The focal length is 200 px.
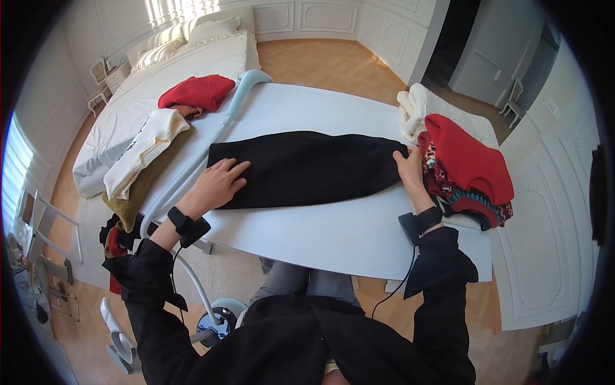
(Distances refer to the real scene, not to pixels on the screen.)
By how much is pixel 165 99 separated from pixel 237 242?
604mm

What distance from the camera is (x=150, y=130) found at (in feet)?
1.42

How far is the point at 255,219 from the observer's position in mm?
404

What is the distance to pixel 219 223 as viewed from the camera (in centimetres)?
39.7

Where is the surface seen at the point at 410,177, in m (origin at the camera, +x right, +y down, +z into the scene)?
(0.214, -0.037, 0.361)

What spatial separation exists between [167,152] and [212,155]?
15.9 cm

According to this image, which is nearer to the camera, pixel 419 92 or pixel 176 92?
pixel 419 92

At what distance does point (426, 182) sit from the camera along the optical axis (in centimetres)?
40.4

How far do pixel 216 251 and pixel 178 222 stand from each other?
948 millimetres

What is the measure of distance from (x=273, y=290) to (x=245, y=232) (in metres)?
0.26

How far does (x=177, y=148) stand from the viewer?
0.48 meters

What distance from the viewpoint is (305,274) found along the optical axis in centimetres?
62.5

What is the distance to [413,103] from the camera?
49.5 cm

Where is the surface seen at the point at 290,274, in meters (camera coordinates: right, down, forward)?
(-0.047, 0.249, 0.586)

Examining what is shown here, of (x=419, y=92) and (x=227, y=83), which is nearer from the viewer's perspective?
(x=419, y=92)

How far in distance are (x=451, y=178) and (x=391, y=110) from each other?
0.37 metres

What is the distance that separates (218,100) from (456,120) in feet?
2.57

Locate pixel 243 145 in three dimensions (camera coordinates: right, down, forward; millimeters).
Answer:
(-156, -125, 470)

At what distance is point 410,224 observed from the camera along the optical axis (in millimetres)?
356

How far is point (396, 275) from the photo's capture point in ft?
1.17
